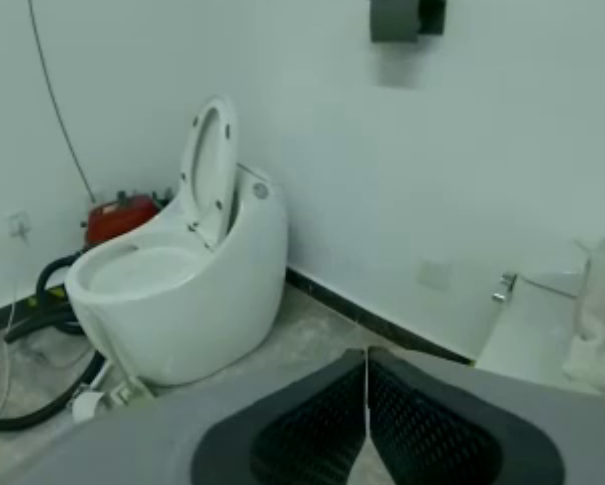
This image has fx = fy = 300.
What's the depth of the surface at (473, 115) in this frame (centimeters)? 59.7 centimeters.
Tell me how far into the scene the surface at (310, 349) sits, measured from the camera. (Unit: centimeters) 107.0 centimeters.
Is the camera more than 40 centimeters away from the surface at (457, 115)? Yes.
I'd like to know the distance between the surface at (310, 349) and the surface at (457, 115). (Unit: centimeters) 88.4 centimeters.
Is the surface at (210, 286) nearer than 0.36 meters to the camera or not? No.
